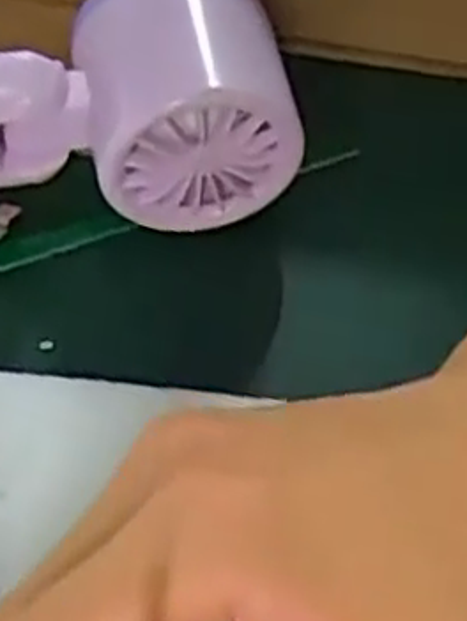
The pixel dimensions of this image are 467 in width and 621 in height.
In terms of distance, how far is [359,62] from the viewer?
0.363 m

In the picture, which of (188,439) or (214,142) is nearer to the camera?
(188,439)

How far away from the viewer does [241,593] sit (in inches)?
7.38

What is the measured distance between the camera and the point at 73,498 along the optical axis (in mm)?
271

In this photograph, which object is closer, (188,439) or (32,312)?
(188,439)

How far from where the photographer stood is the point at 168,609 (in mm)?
187

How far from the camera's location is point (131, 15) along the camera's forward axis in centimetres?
30.0

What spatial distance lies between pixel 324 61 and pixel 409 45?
0.029 m

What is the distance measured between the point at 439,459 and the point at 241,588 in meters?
0.047

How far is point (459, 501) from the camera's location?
0.205 m

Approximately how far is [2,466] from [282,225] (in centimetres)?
10.4

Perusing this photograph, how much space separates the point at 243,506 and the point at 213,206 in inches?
5.61

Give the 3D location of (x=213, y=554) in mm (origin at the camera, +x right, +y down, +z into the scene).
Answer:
(-3, 38, 185)

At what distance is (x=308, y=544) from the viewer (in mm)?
187

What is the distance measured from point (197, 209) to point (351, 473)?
5.20 inches

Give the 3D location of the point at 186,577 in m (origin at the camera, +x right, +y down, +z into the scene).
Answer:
(-0.007, 0.042, 0.186)

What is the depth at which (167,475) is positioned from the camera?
7.71 inches

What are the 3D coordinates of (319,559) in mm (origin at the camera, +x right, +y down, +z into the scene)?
(14, 40, 188)

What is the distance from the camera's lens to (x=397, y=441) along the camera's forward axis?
21.4 centimetres
